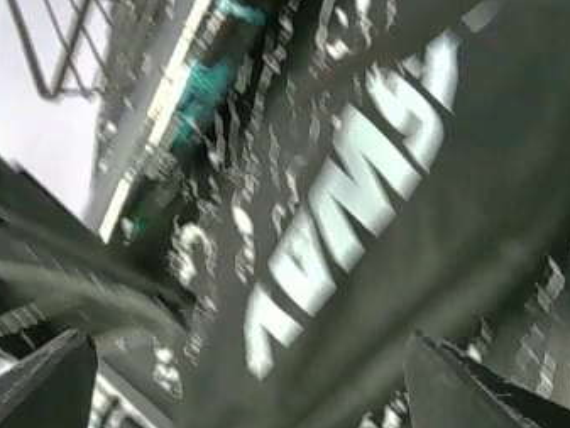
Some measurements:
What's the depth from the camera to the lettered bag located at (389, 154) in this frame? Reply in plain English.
In camera coordinates, the lettered bag located at (389, 154) has a depth of 348 mm.

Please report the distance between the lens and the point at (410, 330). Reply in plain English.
The point at (410, 330) is at a depth of 348 mm.

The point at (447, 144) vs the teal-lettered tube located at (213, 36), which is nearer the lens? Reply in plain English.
Checking the point at (447, 144) against the teal-lettered tube located at (213, 36), the one with less depth is the point at (447, 144).

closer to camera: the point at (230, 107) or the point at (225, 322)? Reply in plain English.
Of the point at (225, 322) and the point at (230, 107), the one nearer the lens is the point at (225, 322).

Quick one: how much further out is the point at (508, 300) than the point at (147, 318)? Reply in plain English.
How much farther the point at (508, 300) is than the point at (147, 318) from the camera: 133 mm.

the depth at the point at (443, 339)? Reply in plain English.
From where the picture was taken, the point at (443, 339) is about 345 mm away.

